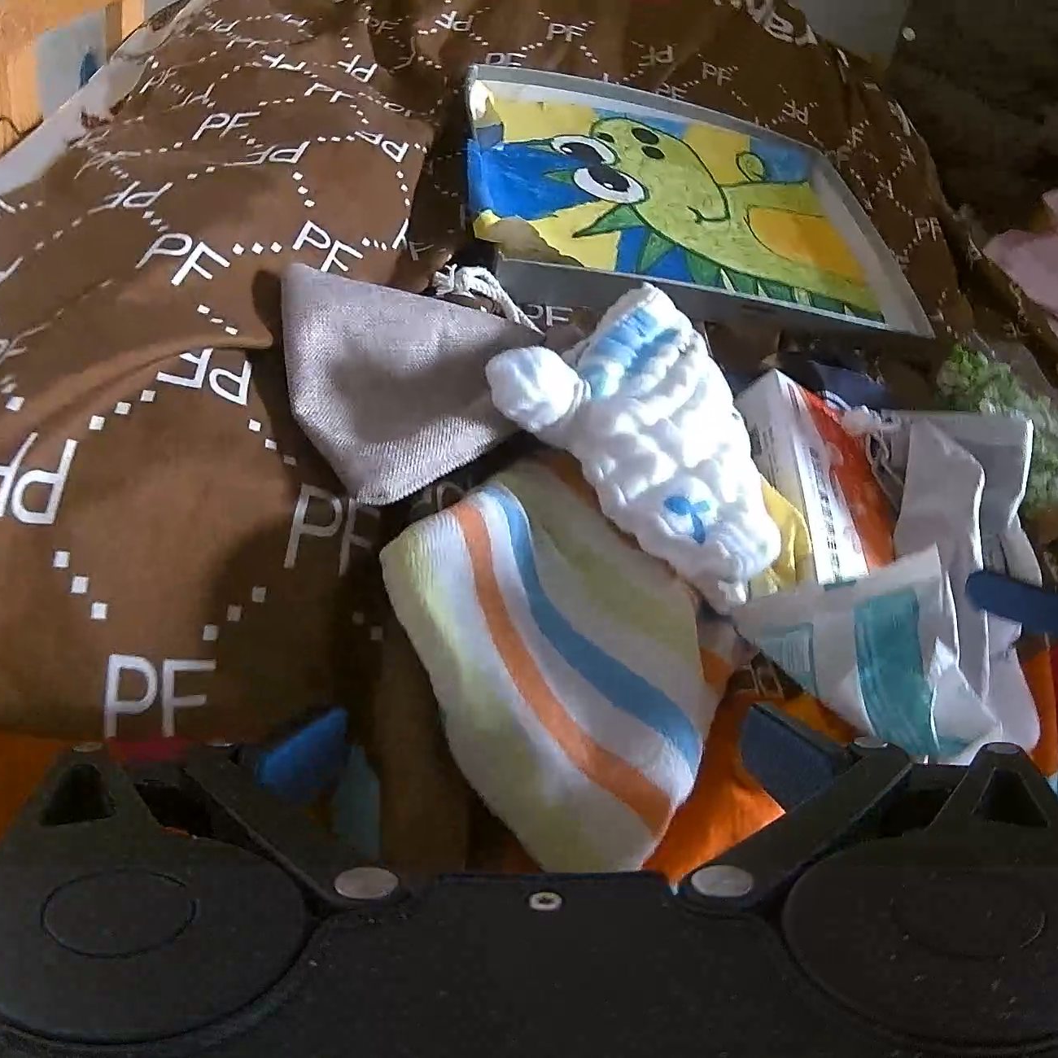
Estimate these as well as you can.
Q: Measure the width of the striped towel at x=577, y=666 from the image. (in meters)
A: 0.107 meters
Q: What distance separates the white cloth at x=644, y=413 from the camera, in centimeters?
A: 19.8 centimeters
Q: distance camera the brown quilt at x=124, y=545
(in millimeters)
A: 138 millimeters
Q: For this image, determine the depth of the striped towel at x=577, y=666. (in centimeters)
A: 18.2 centimeters
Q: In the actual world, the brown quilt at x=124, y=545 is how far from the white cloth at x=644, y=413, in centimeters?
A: 16.6 centimeters
